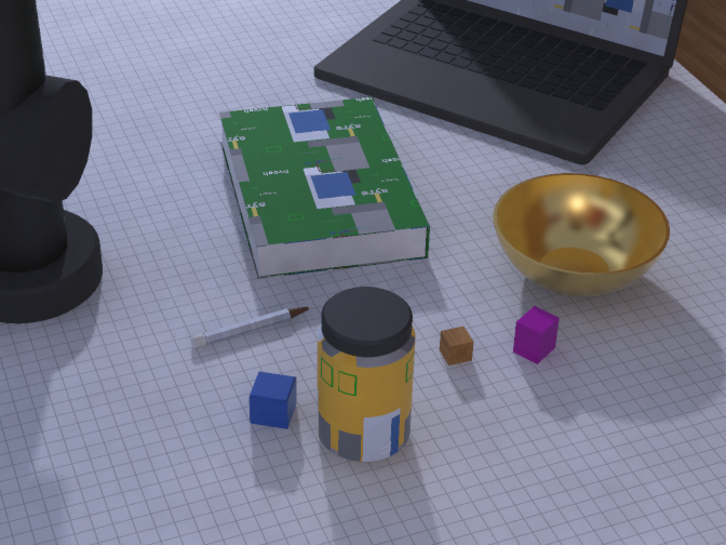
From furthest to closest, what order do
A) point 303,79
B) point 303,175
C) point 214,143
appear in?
point 303,79
point 214,143
point 303,175

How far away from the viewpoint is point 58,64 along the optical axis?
150.8 centimetres

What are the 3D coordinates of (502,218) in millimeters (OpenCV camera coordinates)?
(118, -45, 1237)

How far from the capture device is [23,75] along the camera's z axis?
1.071m

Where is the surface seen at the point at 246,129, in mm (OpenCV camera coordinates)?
(-108, -133, 1350)

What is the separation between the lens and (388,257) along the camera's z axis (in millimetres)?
1247

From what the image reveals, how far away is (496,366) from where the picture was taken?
1.145 metres

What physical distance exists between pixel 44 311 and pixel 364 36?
537mm

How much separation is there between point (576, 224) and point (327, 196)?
0.715 feet

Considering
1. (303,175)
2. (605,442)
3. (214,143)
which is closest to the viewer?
(605,442)

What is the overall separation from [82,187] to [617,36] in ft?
1.903

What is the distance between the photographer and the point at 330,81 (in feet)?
4.871

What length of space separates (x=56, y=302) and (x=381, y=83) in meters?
0.453

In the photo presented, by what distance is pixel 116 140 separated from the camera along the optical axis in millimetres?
1395

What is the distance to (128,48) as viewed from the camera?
60.57 inches

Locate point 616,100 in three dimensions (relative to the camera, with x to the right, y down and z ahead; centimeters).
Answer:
(25.1, -17.1, 144.8)

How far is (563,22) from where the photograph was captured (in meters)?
1.546

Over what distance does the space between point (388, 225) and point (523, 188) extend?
0.123m

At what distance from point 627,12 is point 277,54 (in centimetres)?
36.5

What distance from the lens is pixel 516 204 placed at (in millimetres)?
1255

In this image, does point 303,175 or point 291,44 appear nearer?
point 303,175

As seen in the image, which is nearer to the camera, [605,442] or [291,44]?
[605,442]

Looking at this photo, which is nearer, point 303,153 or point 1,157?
point 1,157
